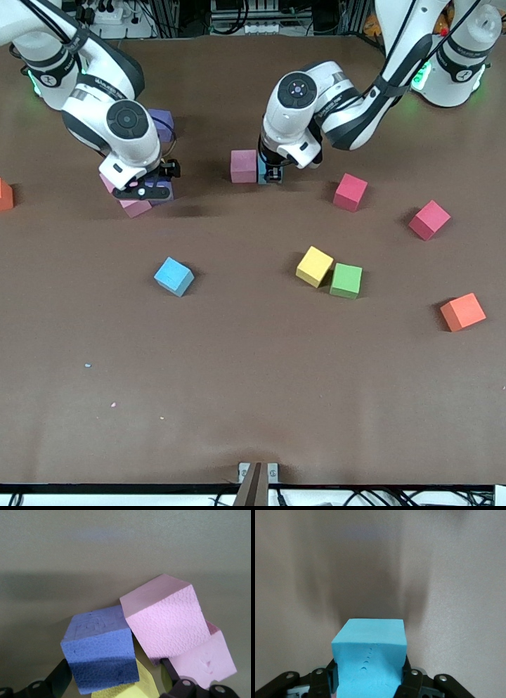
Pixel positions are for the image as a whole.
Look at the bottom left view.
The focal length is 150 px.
The purple block near <100, 647> is located 45 millimeters from the end effector's fingertips.
